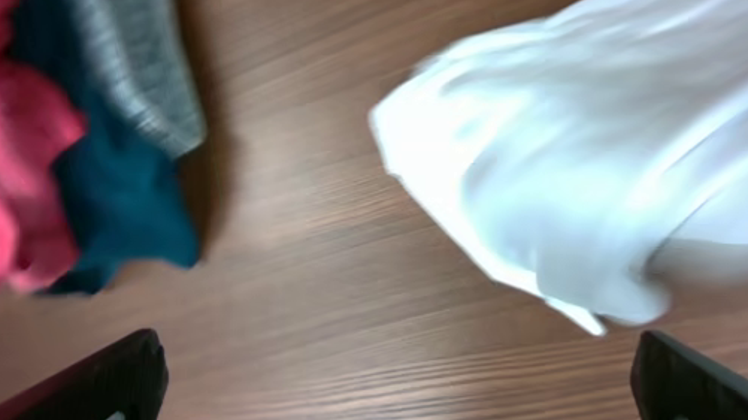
Is it false that the red garment located at (2, 120) sits left of the photo's centre?
Answer:
No
If you guide a person sharing the camera's view toward the red garment located at (2, 120) by clock directions, with 12 straight ahead, is it closer to 3 o'clock or 9 o'clock?
Answer:
9 o'clock
